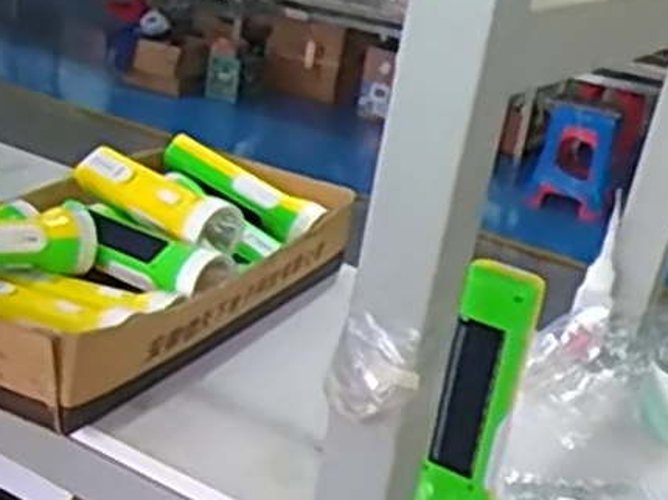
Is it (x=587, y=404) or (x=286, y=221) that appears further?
(x=286, y=221)

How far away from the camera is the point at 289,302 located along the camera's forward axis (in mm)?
967

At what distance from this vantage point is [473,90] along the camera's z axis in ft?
1.611

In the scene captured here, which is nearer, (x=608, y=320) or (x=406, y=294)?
(x=406, y=294)

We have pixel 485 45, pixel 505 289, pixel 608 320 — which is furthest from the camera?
pixel 608 320

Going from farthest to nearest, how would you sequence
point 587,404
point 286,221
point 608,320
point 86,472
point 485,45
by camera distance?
point 286,221
point 608,320
point 587,404
point 86,472
point 485,45

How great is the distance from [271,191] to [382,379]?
551 mm

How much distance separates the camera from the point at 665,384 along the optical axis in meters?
0.832

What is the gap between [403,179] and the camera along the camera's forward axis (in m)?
0.514

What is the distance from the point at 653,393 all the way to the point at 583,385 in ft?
0.160

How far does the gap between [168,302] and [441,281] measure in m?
0.326

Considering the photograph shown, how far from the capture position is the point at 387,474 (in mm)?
561

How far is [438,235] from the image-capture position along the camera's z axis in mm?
525

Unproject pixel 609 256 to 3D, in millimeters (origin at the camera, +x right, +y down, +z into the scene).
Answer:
(219, 7, 934)

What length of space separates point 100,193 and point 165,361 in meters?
0.251

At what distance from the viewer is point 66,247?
2.850ft

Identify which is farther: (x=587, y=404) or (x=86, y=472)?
(x=587, y=404)

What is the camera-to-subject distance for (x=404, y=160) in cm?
51.1

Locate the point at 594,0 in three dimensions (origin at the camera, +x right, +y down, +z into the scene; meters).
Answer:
(0.124, -0.119, 0.571)

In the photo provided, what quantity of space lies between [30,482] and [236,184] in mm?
730

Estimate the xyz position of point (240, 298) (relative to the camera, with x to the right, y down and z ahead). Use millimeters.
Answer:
(-72, 37, 864)

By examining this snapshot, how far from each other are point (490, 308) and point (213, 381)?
0.300 meters

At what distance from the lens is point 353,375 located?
21.54 inches
